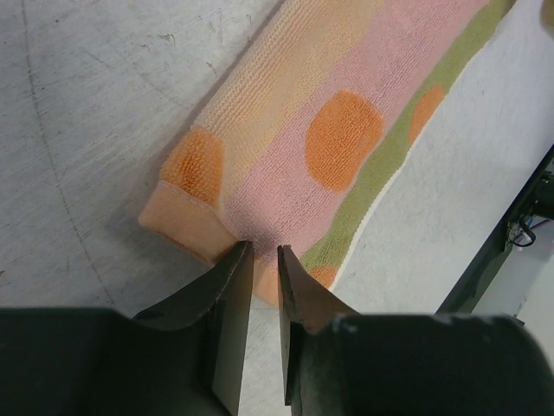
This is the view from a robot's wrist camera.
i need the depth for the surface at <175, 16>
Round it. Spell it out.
Four inches.
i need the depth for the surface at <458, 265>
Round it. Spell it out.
Fifteen inches.
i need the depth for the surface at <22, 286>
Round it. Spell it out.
Four inches.
